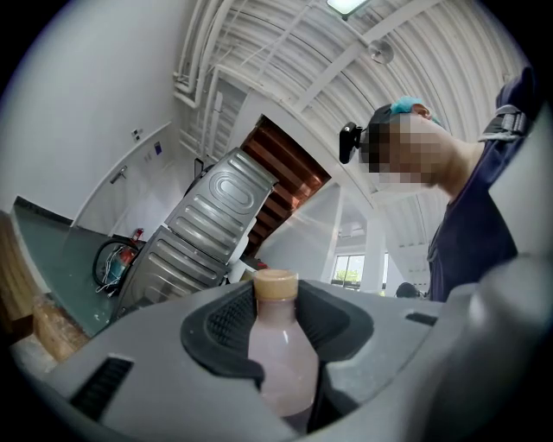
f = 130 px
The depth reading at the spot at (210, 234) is 0.78m.
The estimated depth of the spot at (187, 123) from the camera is 1.82m.
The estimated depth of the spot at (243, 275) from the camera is 1.05m.
